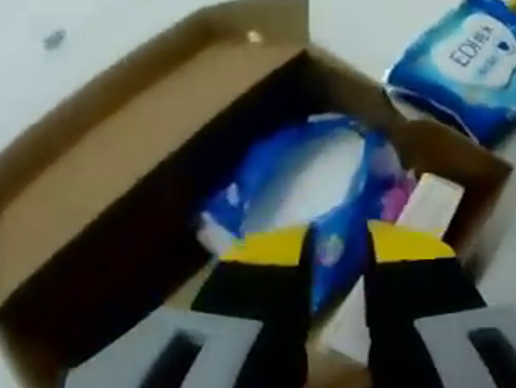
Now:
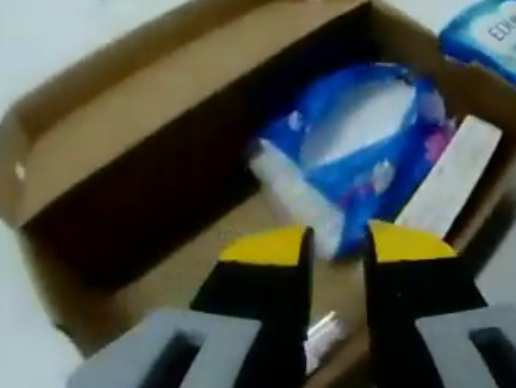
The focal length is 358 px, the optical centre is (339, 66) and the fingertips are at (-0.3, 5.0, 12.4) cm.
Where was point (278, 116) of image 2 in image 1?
[218, 187]
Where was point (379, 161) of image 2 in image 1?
[327, 235]
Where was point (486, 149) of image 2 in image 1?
[449, 206]
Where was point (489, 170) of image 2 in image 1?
[457, 223]
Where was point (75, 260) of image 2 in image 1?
[49, 337]
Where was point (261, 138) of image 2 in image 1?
[205, 210]
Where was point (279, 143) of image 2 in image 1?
[220, 218]
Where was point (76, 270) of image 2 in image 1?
[52, 347]
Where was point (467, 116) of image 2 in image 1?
[425, 172]
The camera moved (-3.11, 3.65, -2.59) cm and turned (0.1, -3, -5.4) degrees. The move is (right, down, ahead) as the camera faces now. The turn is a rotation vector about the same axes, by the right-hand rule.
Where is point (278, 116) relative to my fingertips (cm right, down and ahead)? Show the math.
Match in image 1: (218, 187)
Lens distortion: too large to triangulate
Depth ~ 24.0 cm
Right of the camera = (x - centre x) * depth / focal length = (278 - 339) * 24.0 / 358 = -4.1 cm
Down from the camera = (y - centre y) * depth / focal length = (116 - 66) * 24.0 / 358 = 3.4 cm
From the fingertips = (right, down, depth) - fingertips = (-4.1, 3.4, 24.0) - (-0.3, 5.0, 12.4) = (-3.8, -1.6, 11.6) cm
Between the fingers? no
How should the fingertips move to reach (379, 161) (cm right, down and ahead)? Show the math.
Match in image 1: (327, 235)
Lens distortion: too large to triangulate
Depth ~ 21.3 cm
Right of the camera ~ 2.5 cm
Down from the camera ~ 5.8 cm
From the fingertips = (right, down, depth) - fingertips = (2.5, 5.8, 21.3) - (-0.3, 5.0, 12.4) = (2.8, 0.8, 8.9) cm
Between the fingers? no
